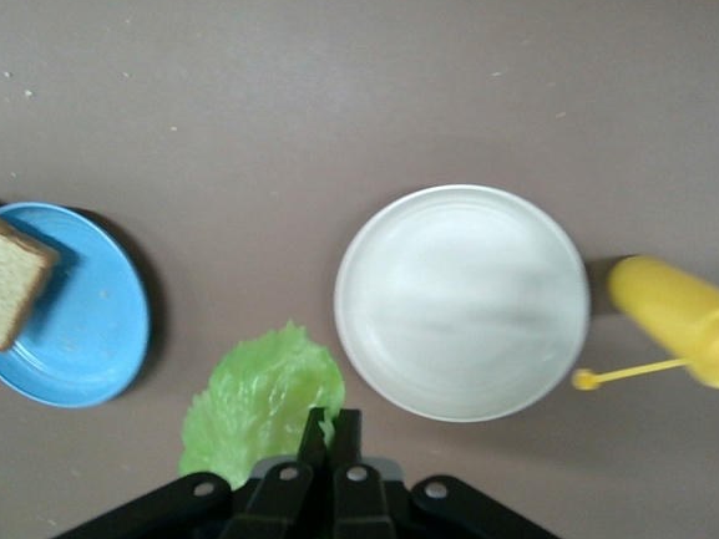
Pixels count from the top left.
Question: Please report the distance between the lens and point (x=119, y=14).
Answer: Somewhere near 406 millimetres.

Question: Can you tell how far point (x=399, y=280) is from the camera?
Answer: It's roughly 409 millimetres from the lens.

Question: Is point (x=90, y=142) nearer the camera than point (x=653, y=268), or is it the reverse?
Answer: Point (x=653, y=268) is nearer.

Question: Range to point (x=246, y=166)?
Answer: About 416 millimetres from the camera.

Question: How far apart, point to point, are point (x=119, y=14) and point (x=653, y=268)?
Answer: Estimated: 471 millimetres.

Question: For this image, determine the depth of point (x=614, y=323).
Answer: 393 millimetres.

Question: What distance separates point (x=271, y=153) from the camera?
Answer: 411 millimetres or so.

